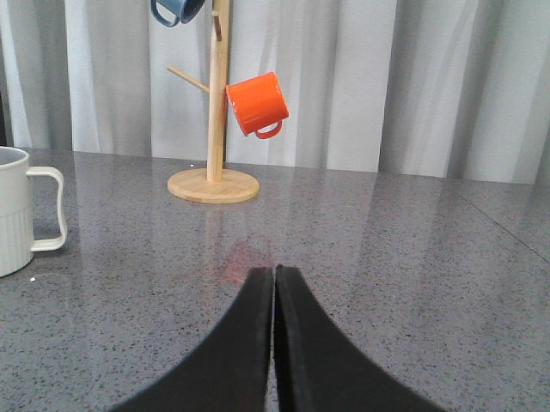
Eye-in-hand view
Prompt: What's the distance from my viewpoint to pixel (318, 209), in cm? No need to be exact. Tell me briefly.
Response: Roughly 57 cm from the viewpoint.

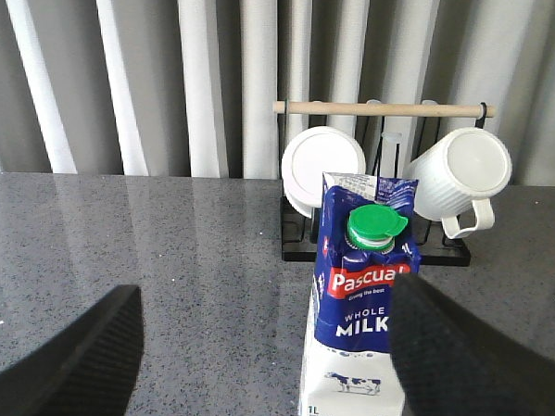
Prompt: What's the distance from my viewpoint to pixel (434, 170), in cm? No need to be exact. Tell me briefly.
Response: Roughly 46 cm from the viewpoint.

